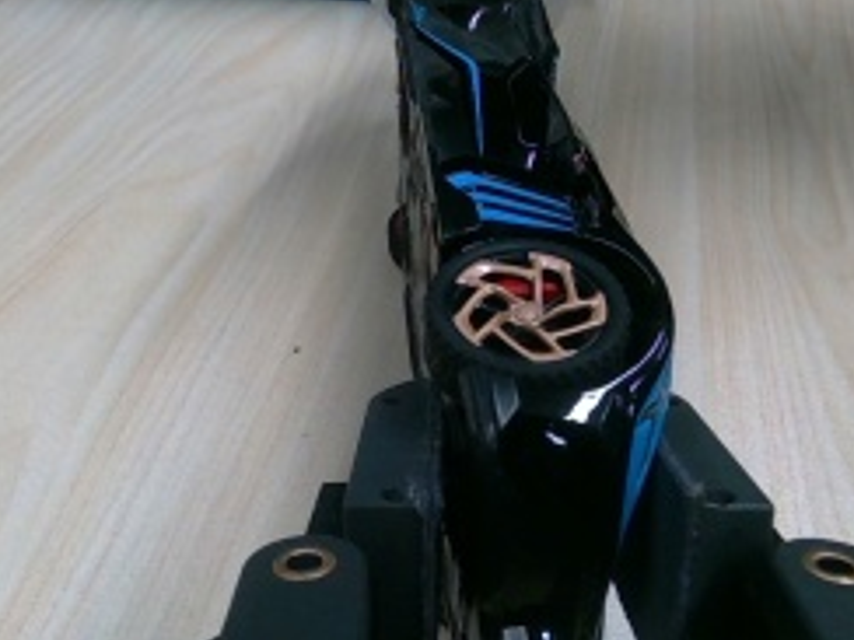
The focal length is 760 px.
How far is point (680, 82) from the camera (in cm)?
25.3
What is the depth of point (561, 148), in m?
0.09
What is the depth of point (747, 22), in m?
0.29
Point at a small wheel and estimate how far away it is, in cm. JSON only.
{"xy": [530, 306], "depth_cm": 6.9}
